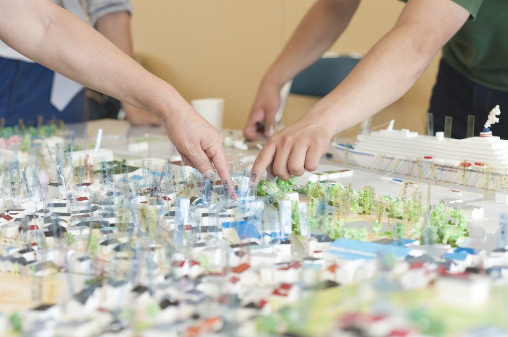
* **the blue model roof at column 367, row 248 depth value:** 135 centimetres
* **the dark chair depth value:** 268 centimetres
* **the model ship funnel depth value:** 167 centimetres
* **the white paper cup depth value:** 221 centimetres
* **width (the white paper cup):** 6 centimetres
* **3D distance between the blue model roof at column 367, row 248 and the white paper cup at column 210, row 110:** 95 centimetres
